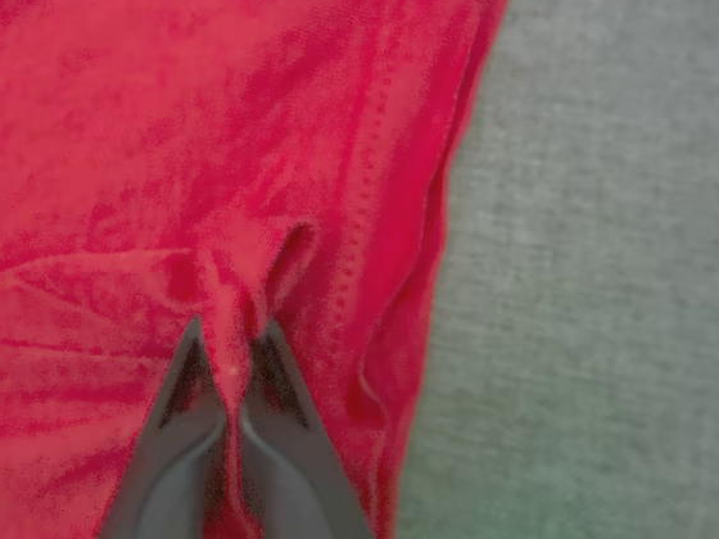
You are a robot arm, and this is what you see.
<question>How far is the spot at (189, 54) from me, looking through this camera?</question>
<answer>105 millimeters.</answer>
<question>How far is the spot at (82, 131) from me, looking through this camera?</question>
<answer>100 millimeters.</answer>
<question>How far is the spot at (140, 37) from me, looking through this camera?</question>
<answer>106 millimeters.</answer>
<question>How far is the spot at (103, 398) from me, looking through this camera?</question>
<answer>91 millimeters.</answer>
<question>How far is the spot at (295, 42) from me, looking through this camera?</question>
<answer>108 millimeters.</answer>
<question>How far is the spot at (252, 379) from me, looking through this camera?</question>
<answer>86 millimeters.</answer>
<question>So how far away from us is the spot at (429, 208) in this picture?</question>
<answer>104 millimeters.</answer>
